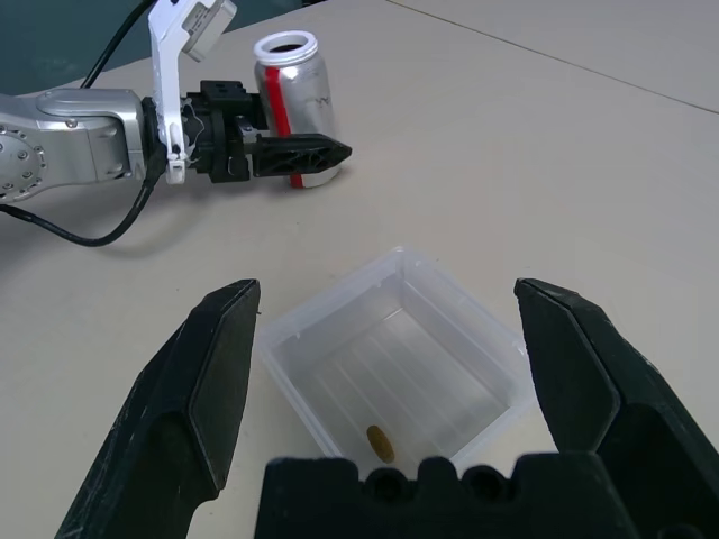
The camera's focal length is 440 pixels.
| the point at <646, 47> distance from viewpoint | 49.4 cm |
| the point at <255, 445> distance from viewpoint | 23.8 cm |
| the point at <39, 463> distance from viewpoint | 24.4 cm |
| the point at <575, 462> distance from viewpoint | 6.1 cm |
| the point at <43, 491> distance from viewpoint | 23.3 cm |
| the point at <410, 385> distance from viewpoint | 24.8 cm |
| camera range to the point at <356, 514> | 5.6 cm |
